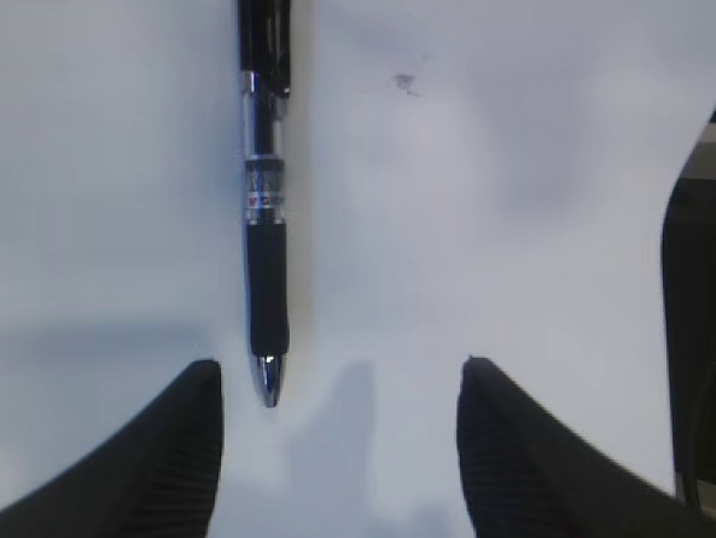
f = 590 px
What planar nudge makes the fingers point straight at the black retractable pen seen at 266,217?

Left: 2.0 centimetres, then up: 2.2 centimetres

